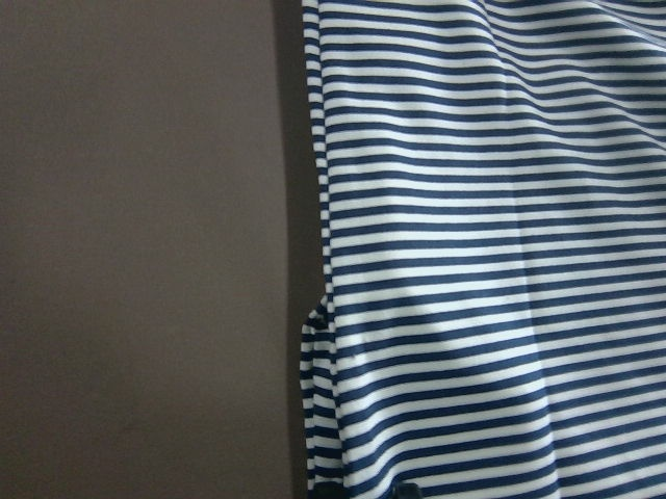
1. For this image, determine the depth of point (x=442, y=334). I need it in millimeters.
Around 189 mm.
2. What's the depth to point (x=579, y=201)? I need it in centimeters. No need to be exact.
I'd say 22 cm.
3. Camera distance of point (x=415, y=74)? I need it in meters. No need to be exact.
0.22 m, roughly.
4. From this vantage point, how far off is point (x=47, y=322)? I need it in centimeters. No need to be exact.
17 cm from the camera.
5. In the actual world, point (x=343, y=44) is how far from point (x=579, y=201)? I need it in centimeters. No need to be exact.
The distance is about 13 cm.
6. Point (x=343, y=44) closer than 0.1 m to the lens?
No
